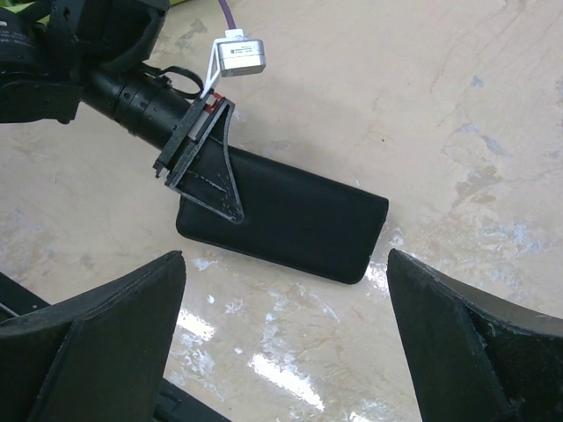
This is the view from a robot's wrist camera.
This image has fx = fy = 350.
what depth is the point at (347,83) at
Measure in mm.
about 483 millimeters
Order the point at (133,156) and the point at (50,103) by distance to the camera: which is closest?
the point at (50,103)
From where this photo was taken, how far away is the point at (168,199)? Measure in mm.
about 473 millimeters
